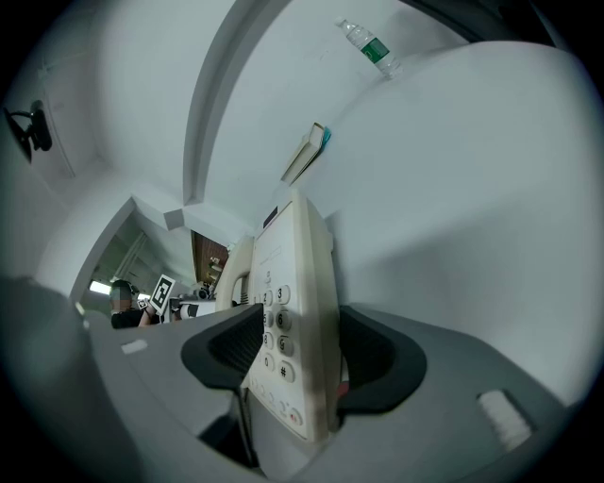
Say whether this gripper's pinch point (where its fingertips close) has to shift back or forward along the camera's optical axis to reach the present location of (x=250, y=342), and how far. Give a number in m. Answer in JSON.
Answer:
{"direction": "back", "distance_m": 0.035}

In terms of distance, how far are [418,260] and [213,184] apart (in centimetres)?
146.8

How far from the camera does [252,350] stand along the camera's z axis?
0.073 m

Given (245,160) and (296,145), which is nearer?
(296,145)

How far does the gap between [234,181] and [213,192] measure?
0.336 m

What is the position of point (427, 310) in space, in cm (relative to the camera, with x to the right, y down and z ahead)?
(7.4, 4.3, 6.3)

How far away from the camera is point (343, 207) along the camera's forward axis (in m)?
0.190

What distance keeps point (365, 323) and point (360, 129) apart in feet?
1.166

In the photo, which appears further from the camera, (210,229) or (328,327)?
(210,229)

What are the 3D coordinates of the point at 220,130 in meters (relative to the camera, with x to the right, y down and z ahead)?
(-0.549, -0.727, 0.744)

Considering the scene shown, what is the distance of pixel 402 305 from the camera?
0.255ft

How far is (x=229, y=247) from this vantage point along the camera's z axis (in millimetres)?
1503

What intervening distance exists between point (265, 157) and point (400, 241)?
98.7 centimetres

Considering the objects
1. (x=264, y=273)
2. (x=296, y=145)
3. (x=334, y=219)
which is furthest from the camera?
(x=296, y=145)

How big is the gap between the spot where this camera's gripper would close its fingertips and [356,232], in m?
0.098

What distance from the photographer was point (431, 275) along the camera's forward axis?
0.070m

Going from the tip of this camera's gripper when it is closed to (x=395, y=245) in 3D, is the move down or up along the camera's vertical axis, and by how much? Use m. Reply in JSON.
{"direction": "up", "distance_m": 0.048}

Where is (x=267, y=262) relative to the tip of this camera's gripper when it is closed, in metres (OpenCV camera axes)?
(-0.024, -0.032, 0.016)

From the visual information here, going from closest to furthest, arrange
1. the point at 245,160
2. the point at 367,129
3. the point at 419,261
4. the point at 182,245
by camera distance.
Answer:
the point at 419,261 < the point at 367,129 < the point at 245,160 < the point at 182,245

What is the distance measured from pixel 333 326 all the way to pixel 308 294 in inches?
1.22

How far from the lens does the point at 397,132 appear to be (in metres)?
0.149

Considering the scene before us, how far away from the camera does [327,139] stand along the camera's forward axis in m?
0.423

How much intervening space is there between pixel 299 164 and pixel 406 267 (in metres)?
0.477

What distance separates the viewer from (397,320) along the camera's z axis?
60 mm

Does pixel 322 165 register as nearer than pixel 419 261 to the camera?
No

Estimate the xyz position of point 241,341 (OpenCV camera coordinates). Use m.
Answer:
(-0.033, 0.055, 0.063)

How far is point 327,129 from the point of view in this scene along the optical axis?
438 mm
